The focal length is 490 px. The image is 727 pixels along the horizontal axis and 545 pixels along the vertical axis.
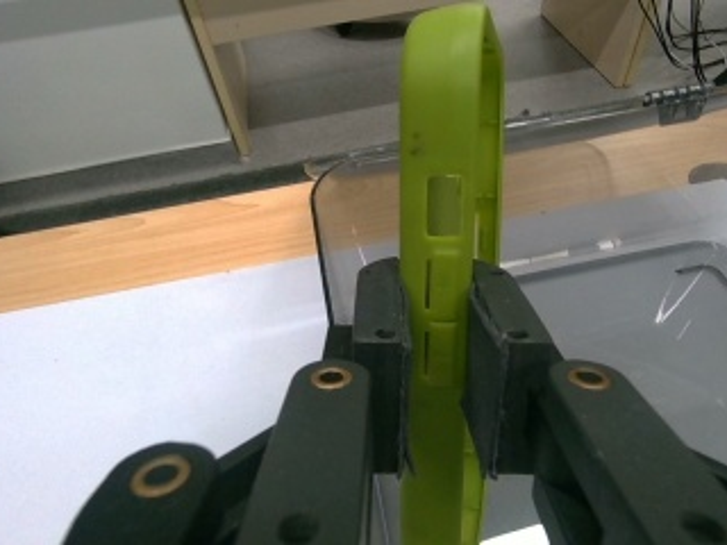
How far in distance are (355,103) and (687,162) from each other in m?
1.422

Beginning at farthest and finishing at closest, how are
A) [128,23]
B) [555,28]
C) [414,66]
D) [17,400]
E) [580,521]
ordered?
[555,28]
[128,23]
[17,400]
[414,66]
[580,521]

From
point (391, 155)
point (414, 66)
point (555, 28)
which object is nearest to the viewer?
point (414, 66)

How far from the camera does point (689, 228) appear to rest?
0.288 m

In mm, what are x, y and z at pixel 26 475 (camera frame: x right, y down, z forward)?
(-158, 96, 234)

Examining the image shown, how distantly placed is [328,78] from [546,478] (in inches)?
70.66

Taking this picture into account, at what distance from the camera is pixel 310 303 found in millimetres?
284

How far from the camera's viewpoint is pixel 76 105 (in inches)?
49.34

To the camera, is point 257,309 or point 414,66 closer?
point 414,66

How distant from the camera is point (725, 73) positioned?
124.9 cm

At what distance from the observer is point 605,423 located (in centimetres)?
6.0

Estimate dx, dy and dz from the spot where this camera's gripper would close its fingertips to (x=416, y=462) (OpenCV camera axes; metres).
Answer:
(-0.004, 0.031, -0.015)

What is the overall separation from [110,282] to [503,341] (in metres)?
0.325

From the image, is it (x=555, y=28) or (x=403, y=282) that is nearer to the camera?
(x=403, y=282)

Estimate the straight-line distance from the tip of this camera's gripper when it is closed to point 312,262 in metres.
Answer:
0.198

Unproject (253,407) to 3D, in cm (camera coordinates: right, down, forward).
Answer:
(-5.4, 6.7, 24.5)

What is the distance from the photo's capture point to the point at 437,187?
8.8 cm

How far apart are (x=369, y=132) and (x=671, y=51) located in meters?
1.054

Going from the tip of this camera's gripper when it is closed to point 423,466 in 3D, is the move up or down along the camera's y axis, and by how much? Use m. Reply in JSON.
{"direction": "down", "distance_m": 0.032}

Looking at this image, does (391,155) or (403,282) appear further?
(391,155)

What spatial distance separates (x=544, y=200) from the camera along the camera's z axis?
270mm

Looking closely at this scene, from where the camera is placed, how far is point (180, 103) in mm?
1297

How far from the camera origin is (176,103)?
4.247ft

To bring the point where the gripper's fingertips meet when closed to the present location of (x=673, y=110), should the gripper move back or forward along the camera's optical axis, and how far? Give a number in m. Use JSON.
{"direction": "forward", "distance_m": 0.101}

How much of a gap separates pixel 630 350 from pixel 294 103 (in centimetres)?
154.9

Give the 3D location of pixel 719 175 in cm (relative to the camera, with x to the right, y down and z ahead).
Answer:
(23.2, -6.3, 31.0)

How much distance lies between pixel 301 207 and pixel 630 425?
325mm
